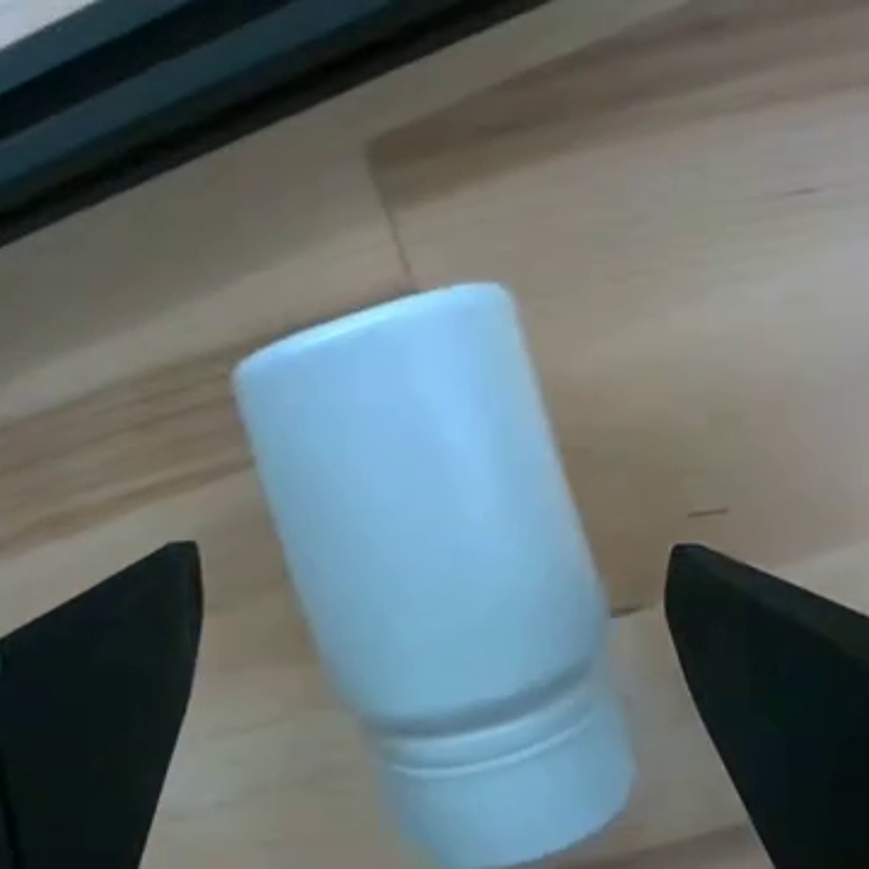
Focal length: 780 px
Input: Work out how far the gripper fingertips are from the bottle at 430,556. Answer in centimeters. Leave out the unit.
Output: 1.0
